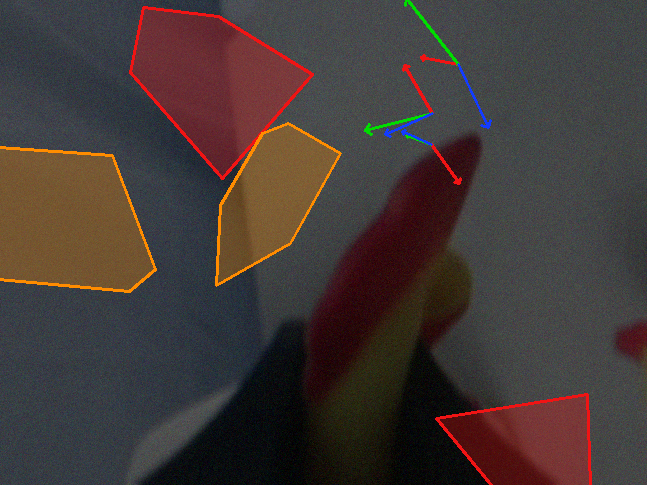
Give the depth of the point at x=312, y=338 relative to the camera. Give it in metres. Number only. 0.100
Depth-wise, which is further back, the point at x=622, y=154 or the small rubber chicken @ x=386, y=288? point at x=622, y=154
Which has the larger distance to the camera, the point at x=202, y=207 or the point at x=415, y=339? point at x=202, y=207
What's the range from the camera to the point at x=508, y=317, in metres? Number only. 0.425
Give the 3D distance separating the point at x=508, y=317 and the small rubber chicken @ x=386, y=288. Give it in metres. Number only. 0.347
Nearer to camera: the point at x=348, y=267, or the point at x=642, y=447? point at x=348, y=267
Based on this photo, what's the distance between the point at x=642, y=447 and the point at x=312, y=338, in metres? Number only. 0.316
